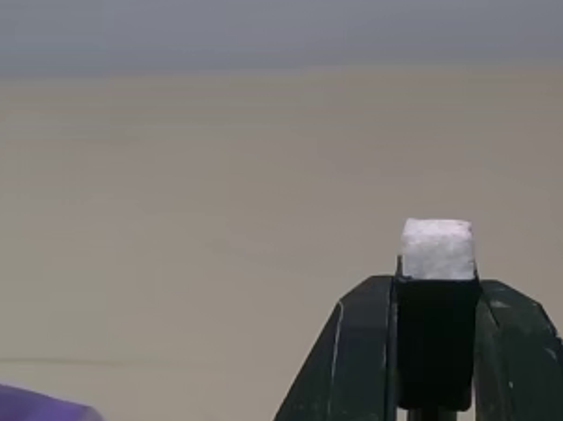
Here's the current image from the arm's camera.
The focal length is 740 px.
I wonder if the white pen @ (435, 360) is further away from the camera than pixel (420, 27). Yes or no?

no

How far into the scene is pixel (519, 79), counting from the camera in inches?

36.1 inches

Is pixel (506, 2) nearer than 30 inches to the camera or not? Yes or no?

no

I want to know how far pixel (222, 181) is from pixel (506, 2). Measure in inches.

31.5 inches

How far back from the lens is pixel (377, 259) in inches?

22.5 inches

